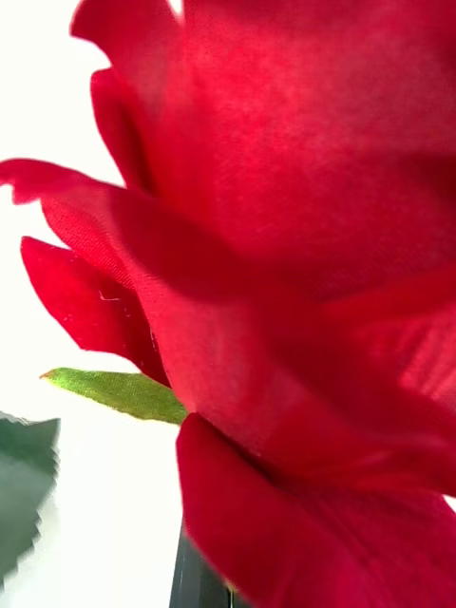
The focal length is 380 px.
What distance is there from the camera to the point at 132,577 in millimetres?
153

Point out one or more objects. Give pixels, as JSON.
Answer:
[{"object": "green leaf", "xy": [118, 391]}]

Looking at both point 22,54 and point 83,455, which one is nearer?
point 22,54

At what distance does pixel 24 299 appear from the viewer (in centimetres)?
13.2

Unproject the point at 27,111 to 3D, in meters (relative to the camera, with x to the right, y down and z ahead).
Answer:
(-0.065, -0.064, 0.123)

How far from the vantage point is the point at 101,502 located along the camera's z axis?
0.482 ft

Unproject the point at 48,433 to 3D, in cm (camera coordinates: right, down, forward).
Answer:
(-6.6, 4.9, 14.1)

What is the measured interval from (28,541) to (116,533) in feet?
0.116

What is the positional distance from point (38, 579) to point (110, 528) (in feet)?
0.130

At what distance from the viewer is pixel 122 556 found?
15.1 cm

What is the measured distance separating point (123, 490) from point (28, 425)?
0.045 m

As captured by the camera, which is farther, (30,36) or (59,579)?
(59,579)

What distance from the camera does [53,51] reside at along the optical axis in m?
0.120

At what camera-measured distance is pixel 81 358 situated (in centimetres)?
13.3

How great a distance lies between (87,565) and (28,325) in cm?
10.3

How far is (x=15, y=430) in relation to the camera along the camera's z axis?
0.138 m

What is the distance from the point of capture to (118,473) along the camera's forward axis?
0.145 m
